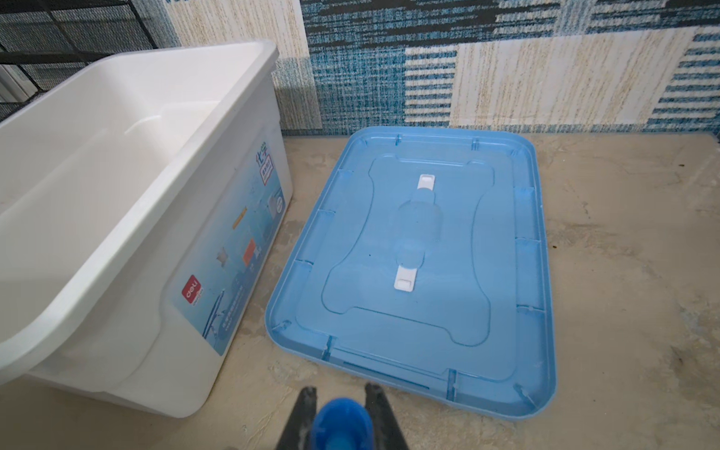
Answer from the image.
- Work out how far the point at (360, 167) is from the camera's viewpoint. Use inches. Return JSON.
- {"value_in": 17.2}
- How much more distant from the viewpoint is the point at (631, 170) than the point at (240, 181) (inches)? Return JSON.
- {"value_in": 4.6}
- How far apart, point to point, are the point at (279, 96) and the point at (250, 220) (inches)? Return JSON.
- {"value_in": 11.8}
